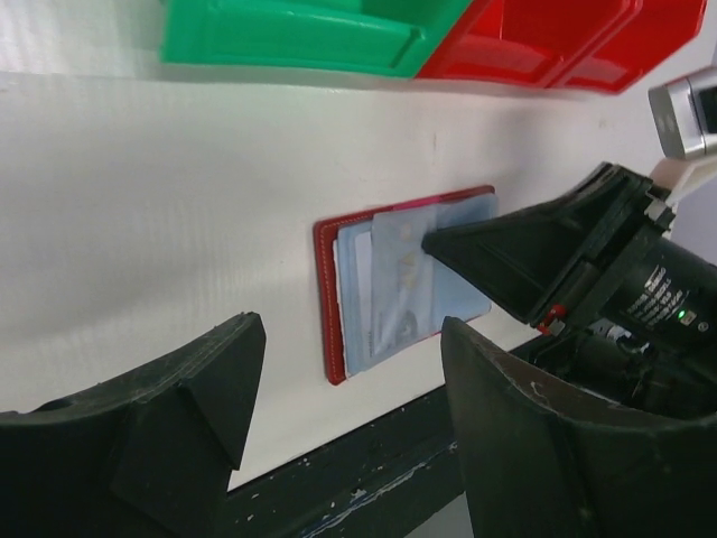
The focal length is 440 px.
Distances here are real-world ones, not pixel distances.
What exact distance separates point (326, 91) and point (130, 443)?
19.8cm

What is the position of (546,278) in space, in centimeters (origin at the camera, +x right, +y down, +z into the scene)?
(10.8, 0.3, 25.7)

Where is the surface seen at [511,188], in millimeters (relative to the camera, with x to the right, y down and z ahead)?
(118, -67, 348)

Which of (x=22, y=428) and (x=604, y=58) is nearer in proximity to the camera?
(x=22, y=428)

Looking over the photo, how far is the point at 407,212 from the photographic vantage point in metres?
0.274

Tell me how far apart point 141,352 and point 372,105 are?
174mm

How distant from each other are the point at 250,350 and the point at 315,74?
15.0 cm

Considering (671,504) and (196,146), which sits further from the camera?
(196,146)

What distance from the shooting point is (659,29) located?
325mm

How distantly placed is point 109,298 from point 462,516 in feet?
1.303

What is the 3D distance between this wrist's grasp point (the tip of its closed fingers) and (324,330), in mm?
116

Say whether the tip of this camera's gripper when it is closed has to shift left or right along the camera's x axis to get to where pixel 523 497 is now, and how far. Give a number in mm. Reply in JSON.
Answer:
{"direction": "right", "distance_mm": 30}

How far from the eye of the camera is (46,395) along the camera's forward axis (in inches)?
7.04

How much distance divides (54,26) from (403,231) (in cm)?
19.1

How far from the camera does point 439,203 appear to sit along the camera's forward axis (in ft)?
0.966

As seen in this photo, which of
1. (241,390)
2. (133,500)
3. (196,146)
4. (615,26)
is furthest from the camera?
(615,26)

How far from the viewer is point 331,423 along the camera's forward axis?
11.32 inches

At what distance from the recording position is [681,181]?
226 millimetres

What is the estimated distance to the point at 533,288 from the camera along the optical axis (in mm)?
261

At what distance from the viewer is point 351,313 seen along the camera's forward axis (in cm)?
26.4

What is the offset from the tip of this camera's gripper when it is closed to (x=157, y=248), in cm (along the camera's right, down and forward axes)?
(-8.6, -2.7, 4.2)

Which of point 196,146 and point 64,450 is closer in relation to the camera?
point 64,450

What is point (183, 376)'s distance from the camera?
8.9 centimetres

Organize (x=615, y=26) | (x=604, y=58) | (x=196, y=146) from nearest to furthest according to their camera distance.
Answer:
(x=196, y=146) → (x=615, y=26) → (x=604, y=58)

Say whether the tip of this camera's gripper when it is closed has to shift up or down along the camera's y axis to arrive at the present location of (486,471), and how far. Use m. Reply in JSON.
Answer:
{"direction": "down", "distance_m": 0.024}

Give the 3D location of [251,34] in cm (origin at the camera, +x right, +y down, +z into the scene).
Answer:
(-4.0, -8.5, 15.5)

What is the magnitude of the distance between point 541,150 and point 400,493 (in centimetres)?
30.5
